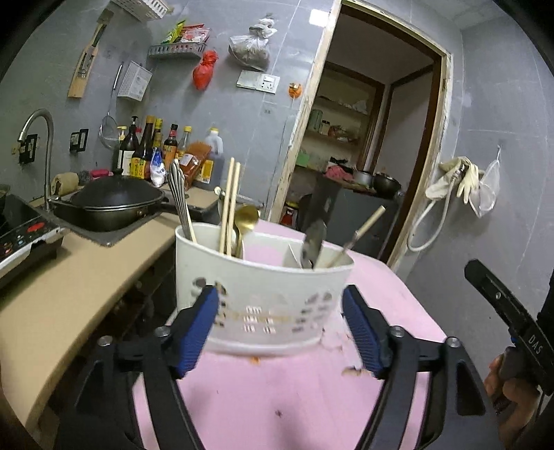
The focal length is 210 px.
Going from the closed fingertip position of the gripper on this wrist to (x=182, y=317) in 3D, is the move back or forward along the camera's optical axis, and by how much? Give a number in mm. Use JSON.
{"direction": "back", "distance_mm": 49}

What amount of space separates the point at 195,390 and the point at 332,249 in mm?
219

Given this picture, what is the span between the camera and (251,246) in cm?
24.4

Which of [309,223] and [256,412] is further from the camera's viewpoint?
[309,223]

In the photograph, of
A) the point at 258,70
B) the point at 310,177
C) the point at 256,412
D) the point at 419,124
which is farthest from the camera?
the point at 310,177

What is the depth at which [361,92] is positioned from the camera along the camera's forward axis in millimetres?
1822

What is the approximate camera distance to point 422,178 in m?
0.91

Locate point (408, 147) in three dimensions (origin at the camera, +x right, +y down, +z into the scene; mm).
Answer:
(993, -653, 1300)

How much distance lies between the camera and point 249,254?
9.68 inches

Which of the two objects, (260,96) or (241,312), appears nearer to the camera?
(241,312)

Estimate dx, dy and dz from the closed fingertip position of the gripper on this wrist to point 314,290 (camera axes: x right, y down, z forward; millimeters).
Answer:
(35, 20, 65)

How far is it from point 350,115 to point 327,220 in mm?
1400

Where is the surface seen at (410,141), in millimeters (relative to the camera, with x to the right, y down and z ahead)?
(1008, -699, 1281)

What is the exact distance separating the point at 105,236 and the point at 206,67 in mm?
774

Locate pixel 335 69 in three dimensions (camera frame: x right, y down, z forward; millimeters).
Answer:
(599, -1703, 1668)

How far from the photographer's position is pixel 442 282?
778 mm

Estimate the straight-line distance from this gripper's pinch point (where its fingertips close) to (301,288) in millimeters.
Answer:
64

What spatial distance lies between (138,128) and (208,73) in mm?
370

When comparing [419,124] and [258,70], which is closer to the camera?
[258,70]

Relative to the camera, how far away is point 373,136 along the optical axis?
1873 millimetres

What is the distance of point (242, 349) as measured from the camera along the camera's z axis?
206 millimetres

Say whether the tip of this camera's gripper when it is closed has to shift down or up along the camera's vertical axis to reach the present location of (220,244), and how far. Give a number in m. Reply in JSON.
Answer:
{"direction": "up", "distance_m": 0.024}

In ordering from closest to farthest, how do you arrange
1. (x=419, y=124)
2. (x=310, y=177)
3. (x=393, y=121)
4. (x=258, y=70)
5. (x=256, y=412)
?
(x=256, y=412), (x=258, y=70), (x=419, y=124), (x=393, y=121), (x=310, y=177)

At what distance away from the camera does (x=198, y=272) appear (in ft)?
0.58

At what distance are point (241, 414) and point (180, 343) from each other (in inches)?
5.84

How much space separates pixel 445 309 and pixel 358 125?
199.5cm

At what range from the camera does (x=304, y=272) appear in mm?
181
